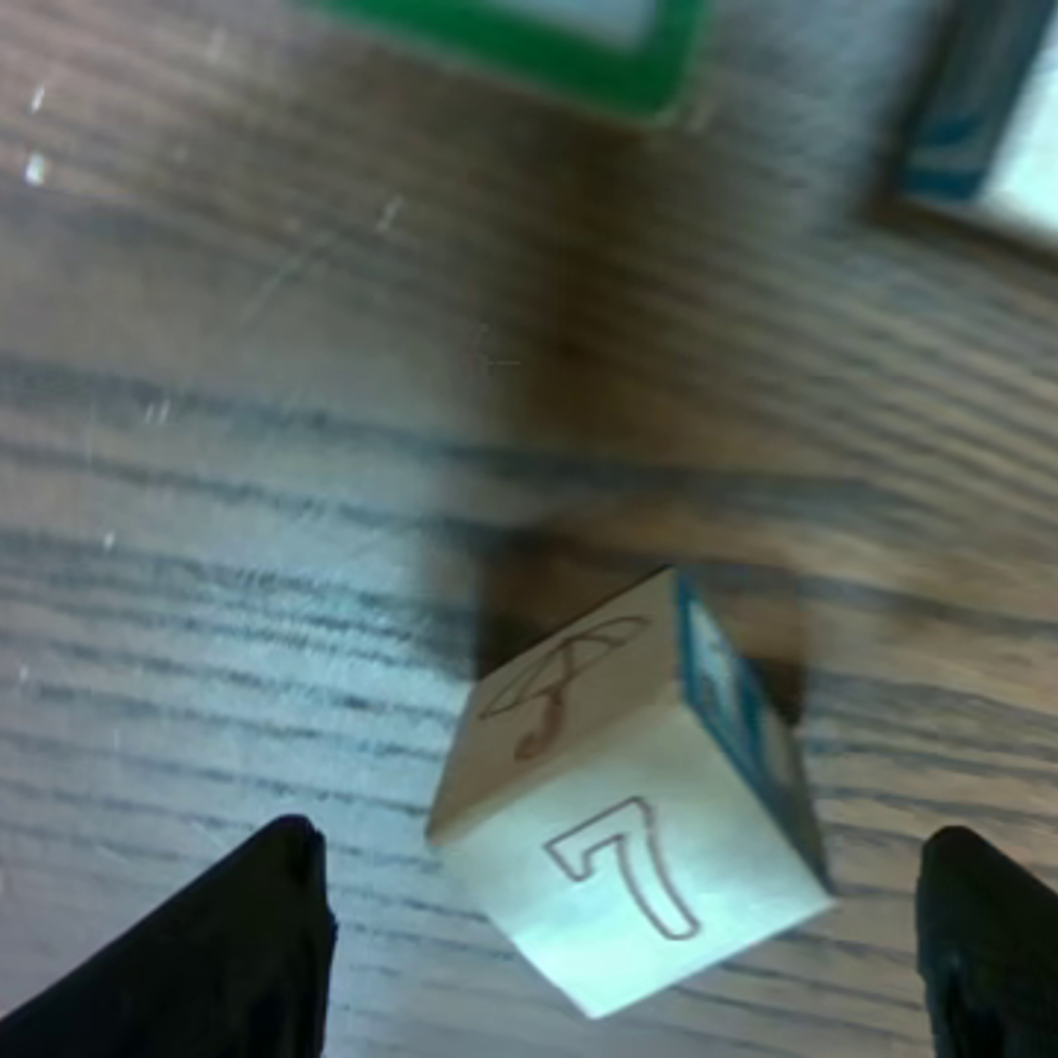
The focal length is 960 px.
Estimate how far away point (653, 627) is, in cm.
10.3
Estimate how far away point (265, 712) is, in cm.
12.1
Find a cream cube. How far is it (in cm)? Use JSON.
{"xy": [618, 827], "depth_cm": 9.2}
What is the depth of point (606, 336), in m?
0.104
